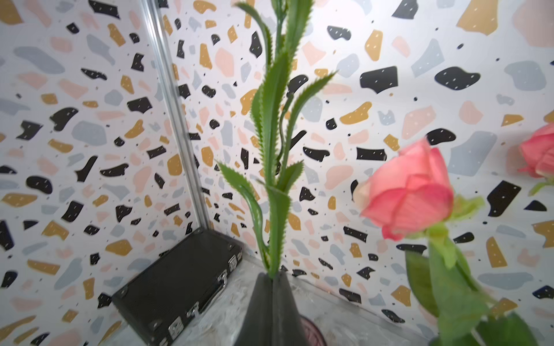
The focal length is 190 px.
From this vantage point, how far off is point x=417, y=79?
about 30.5 centimeters

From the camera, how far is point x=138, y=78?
about 50.7 centimeters

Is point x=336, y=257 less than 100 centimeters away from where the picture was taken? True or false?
true

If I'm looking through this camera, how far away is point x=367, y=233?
about 44.1 centimeters

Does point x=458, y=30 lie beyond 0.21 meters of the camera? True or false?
true

